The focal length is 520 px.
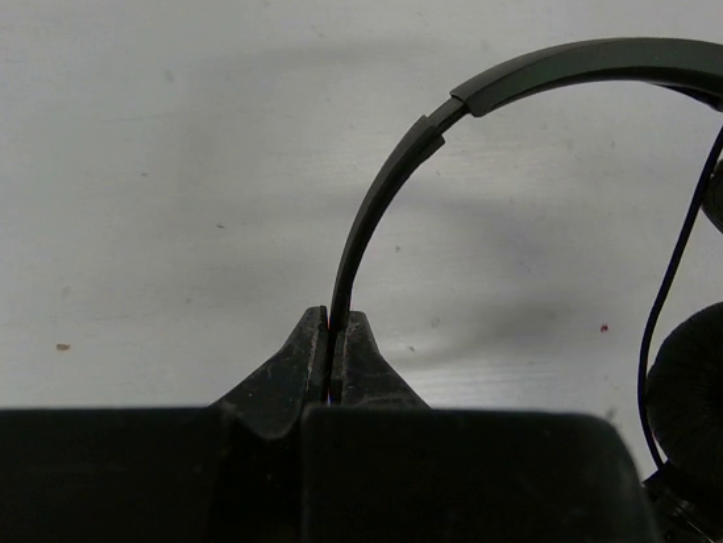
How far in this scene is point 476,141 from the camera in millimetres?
279

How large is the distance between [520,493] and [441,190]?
0.257 meters

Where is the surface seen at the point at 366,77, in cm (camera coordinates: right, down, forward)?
(0.3, -10.3, 27.3)

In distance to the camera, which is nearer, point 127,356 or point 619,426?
point 127,356

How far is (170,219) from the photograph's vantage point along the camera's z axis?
272mm

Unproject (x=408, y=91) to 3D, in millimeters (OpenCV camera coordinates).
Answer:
(25, -96, 275)

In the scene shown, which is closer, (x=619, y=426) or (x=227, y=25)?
(x=227, y=25)

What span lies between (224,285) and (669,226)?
250 mm

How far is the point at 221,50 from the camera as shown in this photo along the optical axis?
26.7cm

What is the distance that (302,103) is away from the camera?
0.891 feet

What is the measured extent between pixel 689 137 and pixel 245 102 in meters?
0.245

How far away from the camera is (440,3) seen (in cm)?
27.2

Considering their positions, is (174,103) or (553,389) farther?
(553,389)

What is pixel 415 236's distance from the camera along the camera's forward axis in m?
0.281

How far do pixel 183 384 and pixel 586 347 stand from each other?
0.225 m

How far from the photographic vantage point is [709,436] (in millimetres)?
157

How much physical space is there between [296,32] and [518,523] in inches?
11.01

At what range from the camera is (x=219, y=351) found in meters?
0.279

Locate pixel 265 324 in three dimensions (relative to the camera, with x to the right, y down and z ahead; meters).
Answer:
(-0.052, 0.029, 0.280)

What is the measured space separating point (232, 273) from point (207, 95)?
94mm

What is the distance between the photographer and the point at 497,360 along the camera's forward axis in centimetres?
29.0
